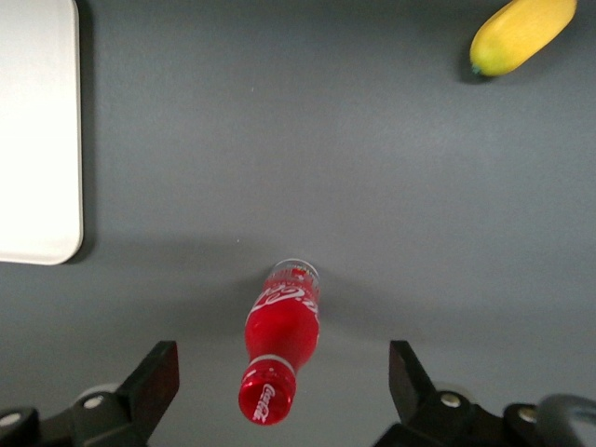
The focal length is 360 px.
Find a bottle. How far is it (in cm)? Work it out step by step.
Position in the image: (282, 321)
Opposite edges: (245, 339), (315, 345)
Size in pixels = √((315 - 245)² + (345 - 339)²) = 70 px
Physical size ≈ 4.5 cm
Depth = focal length · physical size / size in pixels = 360 · 4.5 / 70 = 23.1 cm
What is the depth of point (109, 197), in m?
0.345
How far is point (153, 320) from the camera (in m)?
0.360
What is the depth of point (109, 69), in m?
0.329
